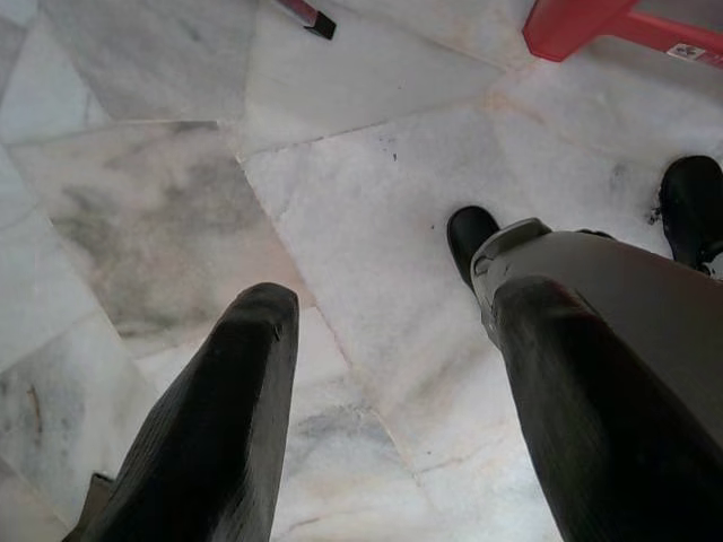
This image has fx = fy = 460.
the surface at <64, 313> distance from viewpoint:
68.7 centimetres
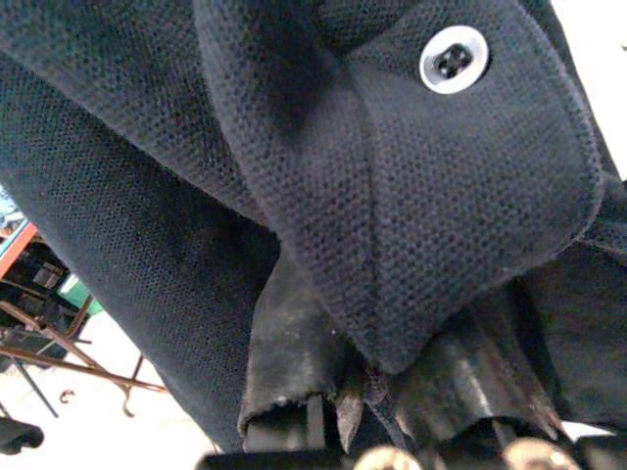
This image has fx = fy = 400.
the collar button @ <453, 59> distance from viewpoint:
6.1 centimetres
